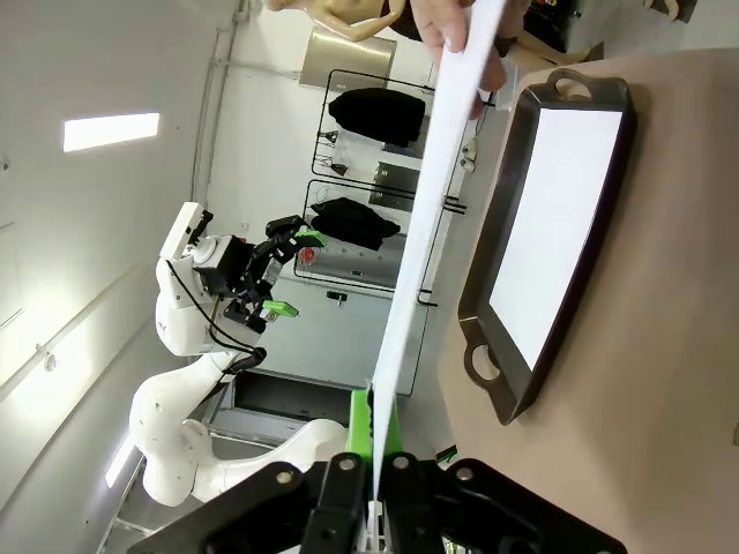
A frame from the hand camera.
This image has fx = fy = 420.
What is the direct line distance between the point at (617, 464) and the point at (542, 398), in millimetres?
150mm
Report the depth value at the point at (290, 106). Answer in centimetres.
379.6cm
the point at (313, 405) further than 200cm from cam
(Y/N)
Y
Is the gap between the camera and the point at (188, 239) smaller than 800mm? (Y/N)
Y
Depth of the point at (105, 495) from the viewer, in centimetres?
255.1cm
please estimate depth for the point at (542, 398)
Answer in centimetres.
42.5cm
